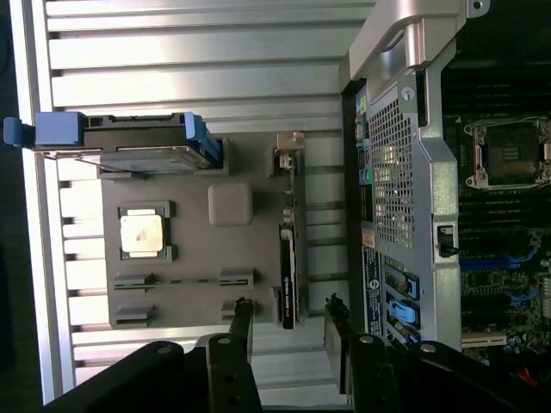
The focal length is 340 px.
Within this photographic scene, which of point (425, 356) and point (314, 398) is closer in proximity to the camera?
point (425, 356)

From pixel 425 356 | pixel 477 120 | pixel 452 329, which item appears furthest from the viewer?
pixel 477 120

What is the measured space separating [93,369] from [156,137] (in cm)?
30.1

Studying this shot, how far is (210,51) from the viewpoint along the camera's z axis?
366mm

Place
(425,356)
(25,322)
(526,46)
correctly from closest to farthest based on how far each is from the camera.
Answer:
1. (425,356)
2. (526,46)
3. (25,322)

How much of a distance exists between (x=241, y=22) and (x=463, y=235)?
332 millimetres

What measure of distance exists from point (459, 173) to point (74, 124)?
35.8 centimetres

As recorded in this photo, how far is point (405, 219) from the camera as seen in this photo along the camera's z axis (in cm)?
25.1

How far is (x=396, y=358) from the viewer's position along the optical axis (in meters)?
0.102

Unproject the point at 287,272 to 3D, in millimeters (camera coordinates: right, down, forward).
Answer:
(11, 54, 296)

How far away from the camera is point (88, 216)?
36.8 centimetres

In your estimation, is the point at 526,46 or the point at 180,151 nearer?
the point at 180,151

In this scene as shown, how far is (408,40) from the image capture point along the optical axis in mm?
215

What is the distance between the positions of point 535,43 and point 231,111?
29.1cm

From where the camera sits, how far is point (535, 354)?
360mm

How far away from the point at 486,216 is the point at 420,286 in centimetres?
18.9

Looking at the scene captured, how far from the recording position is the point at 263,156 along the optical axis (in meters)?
0.365

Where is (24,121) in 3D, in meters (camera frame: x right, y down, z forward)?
(-0.270, -0.096, 0.361)

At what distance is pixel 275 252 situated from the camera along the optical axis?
36.9 centimetres

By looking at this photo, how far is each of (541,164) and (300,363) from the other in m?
0.340

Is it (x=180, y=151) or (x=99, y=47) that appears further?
(x=99, y=47)

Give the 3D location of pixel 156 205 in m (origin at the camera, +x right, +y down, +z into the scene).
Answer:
(-0.123, -0.005, 0.351)

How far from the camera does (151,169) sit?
12.46 inches
